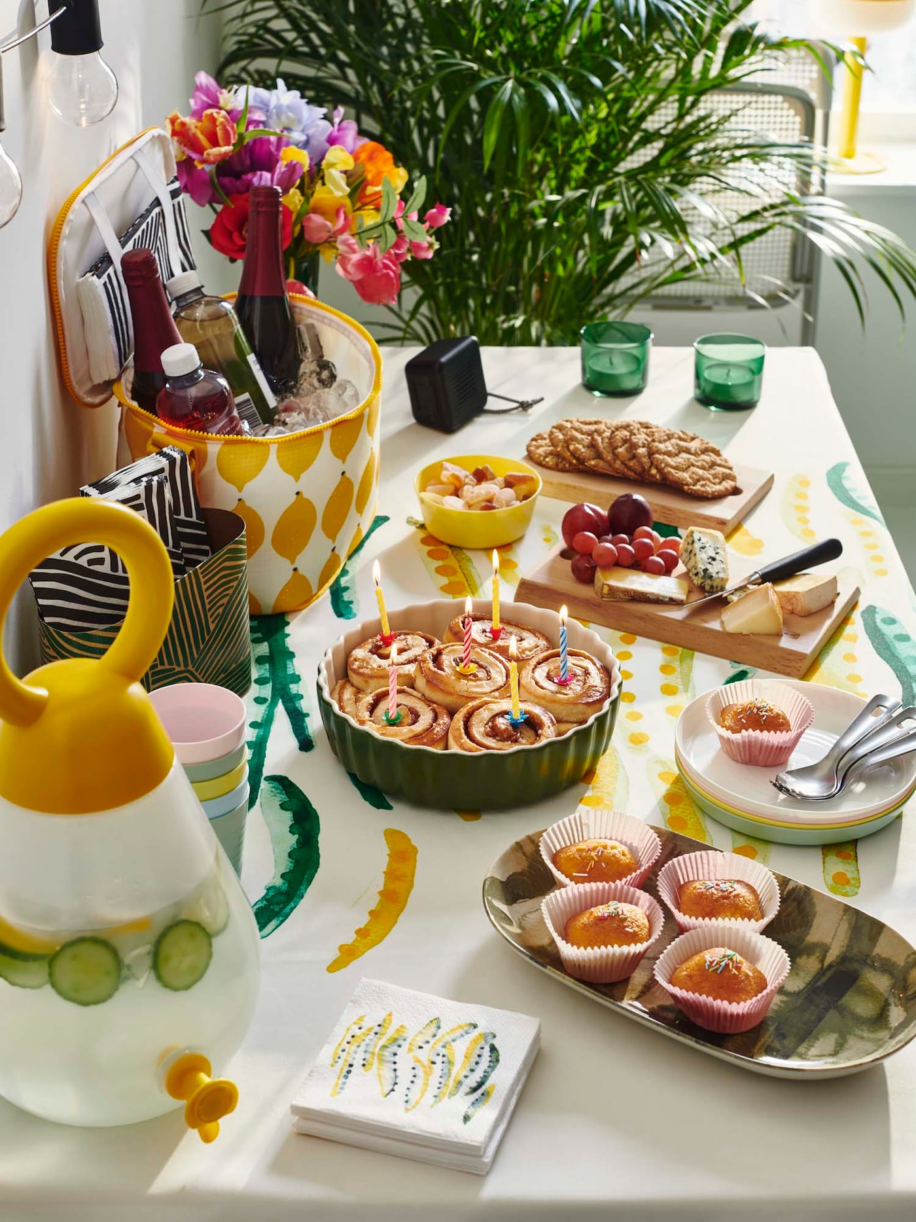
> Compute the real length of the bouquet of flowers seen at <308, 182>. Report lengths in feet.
1.2 feet
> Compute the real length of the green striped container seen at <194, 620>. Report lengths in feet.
0.7 feet
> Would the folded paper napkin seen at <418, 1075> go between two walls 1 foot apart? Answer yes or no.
Yes
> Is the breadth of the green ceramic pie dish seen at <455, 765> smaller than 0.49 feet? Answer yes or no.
No
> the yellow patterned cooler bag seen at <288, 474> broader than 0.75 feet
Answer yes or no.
Yes
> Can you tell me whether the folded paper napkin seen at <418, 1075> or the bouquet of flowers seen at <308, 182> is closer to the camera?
The folded paper napkin
